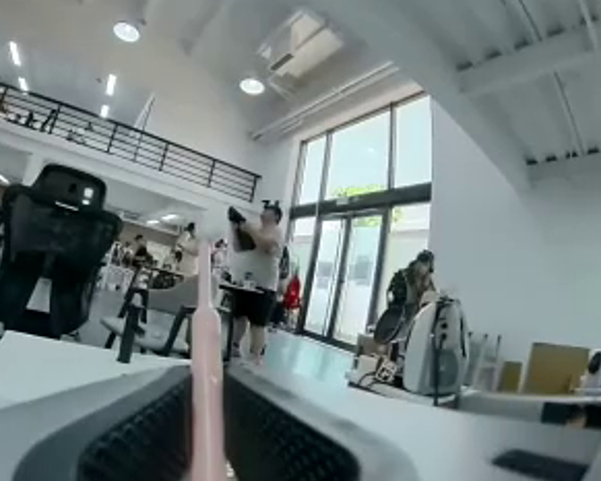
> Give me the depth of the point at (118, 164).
In camera coordinates, the point at (118, 164) has a depth of 16.7 ft.
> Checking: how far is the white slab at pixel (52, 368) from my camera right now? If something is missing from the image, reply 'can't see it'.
From the lens, the white slab at pixel (52, 368) is about 1.8 ft away.
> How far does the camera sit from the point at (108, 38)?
From the lens, the point at (108, 38) is about 15.0 ft away.
